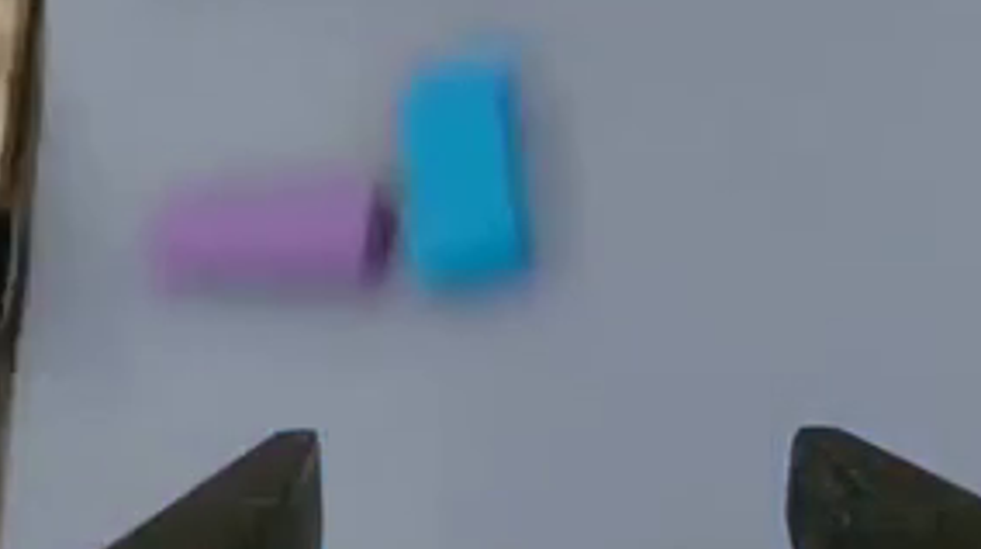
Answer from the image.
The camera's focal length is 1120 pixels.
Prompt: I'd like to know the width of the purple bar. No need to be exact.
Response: The width of the purple bar is 3 centimetres.

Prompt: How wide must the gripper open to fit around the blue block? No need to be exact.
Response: A grasp on the blue block requires a jaw opening of about 3 centimetres.

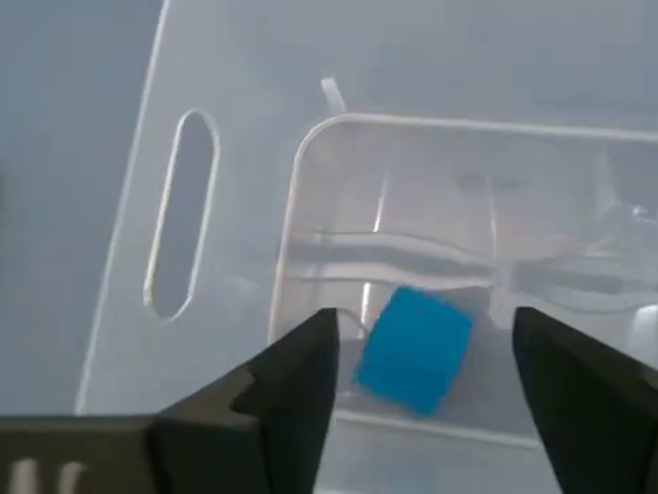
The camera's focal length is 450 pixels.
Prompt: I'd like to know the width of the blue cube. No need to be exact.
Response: The width of the blue cube is 3 centimetres.

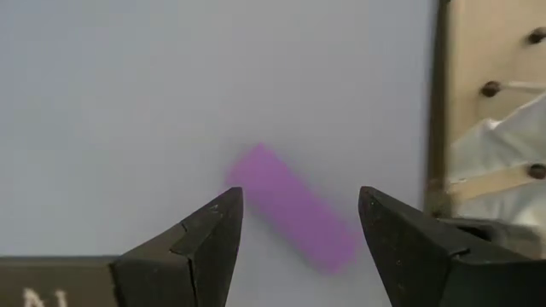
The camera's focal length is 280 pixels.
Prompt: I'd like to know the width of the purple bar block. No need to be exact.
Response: The width of the purple bar block is 3 centimetres.

